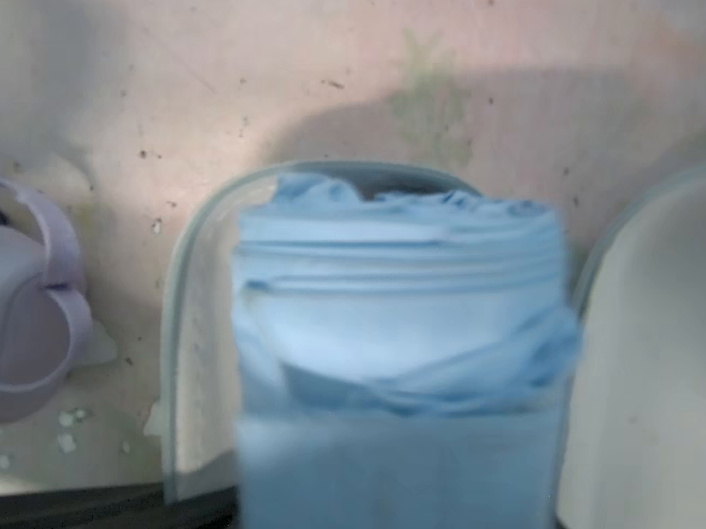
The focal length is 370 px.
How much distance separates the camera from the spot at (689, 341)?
9 centimeters
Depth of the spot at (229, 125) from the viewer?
11 centimeters
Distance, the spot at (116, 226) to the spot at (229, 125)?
5 centimeters
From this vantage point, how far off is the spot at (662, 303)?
9 centimeters
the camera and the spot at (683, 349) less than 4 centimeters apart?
no
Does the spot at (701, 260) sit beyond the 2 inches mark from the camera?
yes
